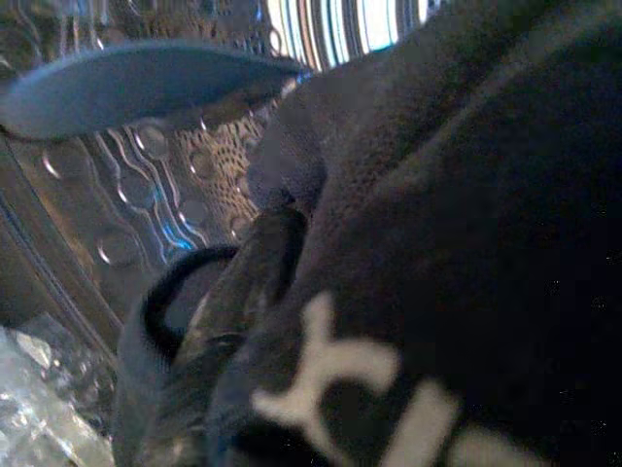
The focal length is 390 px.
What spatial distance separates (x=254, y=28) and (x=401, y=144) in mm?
418

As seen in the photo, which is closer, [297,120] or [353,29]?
[297,120]

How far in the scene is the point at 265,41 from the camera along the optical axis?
0.43 metres

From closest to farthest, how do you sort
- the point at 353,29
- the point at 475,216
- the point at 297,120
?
the point at 475,216
the point at 297,120
the point at 353,29

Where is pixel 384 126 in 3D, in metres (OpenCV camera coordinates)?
(0.011, -0.015, 0.058)

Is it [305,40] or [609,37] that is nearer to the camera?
[609,37]

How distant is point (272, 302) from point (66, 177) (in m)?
0.23

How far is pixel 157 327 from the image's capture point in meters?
0.08

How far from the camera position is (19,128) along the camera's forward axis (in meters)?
0.20

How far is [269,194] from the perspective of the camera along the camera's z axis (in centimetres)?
9.2

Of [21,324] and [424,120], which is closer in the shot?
[424,120]

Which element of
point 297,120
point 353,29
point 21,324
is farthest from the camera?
point 353,29

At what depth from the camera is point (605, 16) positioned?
0.187 ft

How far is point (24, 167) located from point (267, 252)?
21.2 cm

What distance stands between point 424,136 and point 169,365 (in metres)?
0.06

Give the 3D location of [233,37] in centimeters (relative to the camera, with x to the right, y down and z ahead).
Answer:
(-7.9, -19.7, 40.1)

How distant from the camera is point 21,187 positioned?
0.697 feet

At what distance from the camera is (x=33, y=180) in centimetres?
22.0

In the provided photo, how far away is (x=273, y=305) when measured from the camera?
62 mm

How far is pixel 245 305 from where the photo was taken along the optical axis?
6.3 centimetres

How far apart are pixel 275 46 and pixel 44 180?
29.8 centimetres

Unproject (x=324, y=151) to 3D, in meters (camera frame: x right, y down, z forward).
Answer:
(0.003, -0.015, 0.075)
